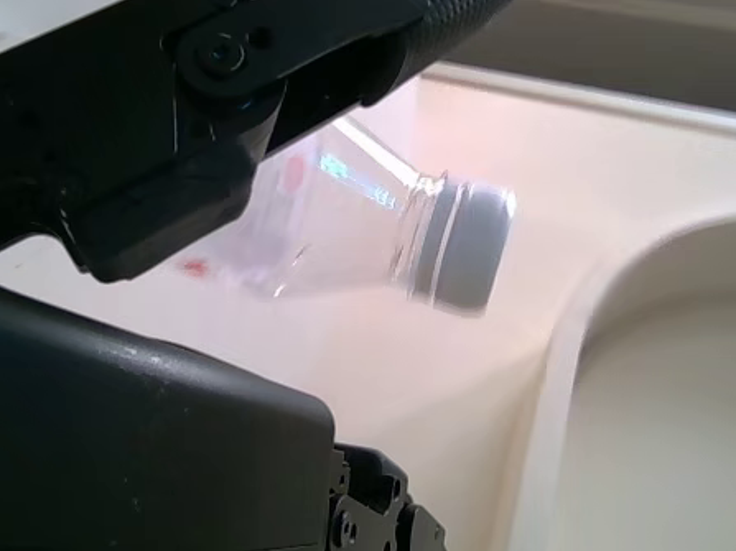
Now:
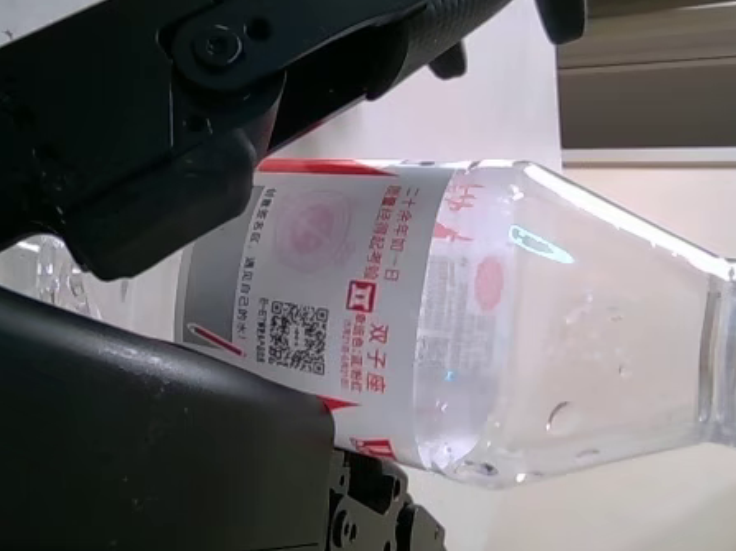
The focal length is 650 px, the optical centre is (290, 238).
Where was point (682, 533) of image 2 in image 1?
[453, 396]
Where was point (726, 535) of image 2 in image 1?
[485, 399]
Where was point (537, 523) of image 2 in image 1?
[344, 381]
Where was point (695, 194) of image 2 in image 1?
[525, 123]
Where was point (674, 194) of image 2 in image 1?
[509, 120]
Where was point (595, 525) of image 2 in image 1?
[389, 386]
